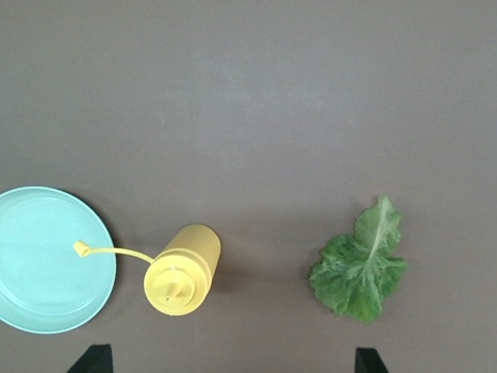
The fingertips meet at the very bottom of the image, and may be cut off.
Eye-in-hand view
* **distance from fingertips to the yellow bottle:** 238 millimetres.
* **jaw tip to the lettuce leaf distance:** 402 millimetres.
